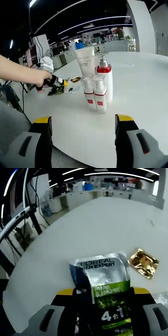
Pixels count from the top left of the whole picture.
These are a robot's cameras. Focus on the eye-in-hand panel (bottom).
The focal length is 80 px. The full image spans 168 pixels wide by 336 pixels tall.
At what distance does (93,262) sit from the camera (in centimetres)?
15.4

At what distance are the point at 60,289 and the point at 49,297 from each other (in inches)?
1.14

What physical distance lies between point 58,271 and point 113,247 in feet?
0.446

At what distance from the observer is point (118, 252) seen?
0.523ft

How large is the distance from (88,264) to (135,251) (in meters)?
0.113

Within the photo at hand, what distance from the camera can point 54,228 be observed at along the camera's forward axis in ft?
0.984

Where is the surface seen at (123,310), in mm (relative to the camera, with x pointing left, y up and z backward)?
(-54, -90, -81)

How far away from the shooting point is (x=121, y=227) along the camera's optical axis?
0.222m

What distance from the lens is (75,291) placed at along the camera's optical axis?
3.72 inches

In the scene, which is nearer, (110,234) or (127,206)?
(110,234)

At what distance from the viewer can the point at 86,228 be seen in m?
0.247

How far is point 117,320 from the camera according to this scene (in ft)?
0.241

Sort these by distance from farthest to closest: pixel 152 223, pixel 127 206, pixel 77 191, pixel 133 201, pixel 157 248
1. pixel 77 191
2. pixel 133 201
3. pixel 127 206
4. pixel 152 223
5. pixel 157 248

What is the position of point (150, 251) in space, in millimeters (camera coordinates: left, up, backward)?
(-163, 2, -139)

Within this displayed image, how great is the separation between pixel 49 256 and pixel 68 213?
0.312m

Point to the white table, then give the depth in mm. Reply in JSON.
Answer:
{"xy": [96, 227], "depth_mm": 240}

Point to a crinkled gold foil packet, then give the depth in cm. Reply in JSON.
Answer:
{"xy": [143, 262], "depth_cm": 12.6}

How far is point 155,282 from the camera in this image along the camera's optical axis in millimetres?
92

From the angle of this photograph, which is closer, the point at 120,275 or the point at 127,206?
the point at 120,275
